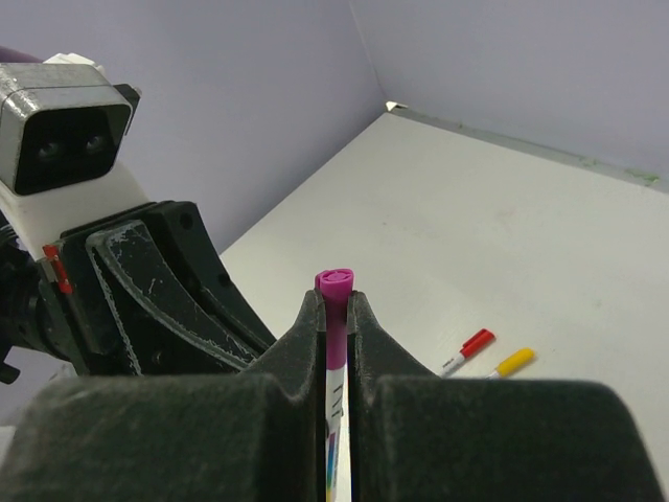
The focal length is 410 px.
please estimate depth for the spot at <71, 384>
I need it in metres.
0.035 m from the camera.

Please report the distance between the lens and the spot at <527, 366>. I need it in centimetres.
42.3 cm.

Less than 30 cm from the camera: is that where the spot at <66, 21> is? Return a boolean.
False

